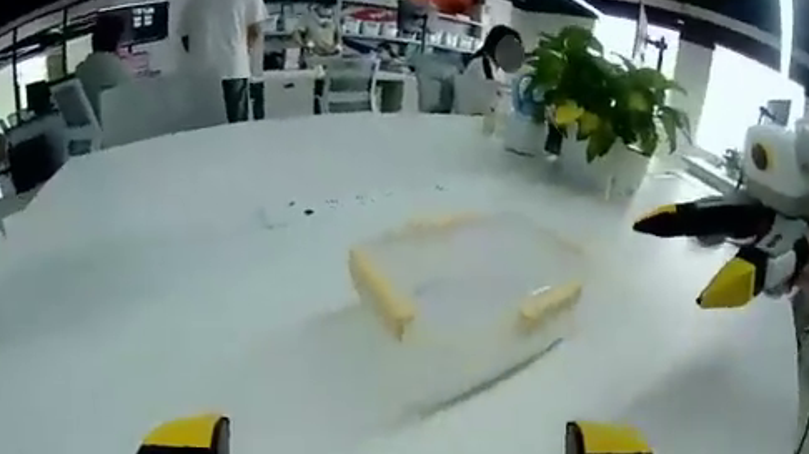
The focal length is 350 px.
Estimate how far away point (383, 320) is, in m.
0.19
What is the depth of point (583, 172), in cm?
64.9
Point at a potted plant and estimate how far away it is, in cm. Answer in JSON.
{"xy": [610, 107], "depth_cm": 52.5}
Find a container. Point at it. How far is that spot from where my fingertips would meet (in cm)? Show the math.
Where the fingertips would meet: pixel (394, 397), depth: about 12.4 cm
Container: pixel (513, 306), depth: about 19.5 cm
Forward = object depth - fingertip depth = 19.5 - 12.4 = 7.1 cm
Right of the fingertips: about 6.7 cm
Down from the fingertips: about -2.4 cm
Total distance = sqrt(forward^2 + right^2 + down^2) = sqrt(7.1^2 + 6.7^2 + (-2.4)^2) = 10.1 cm
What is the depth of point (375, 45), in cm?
518.9
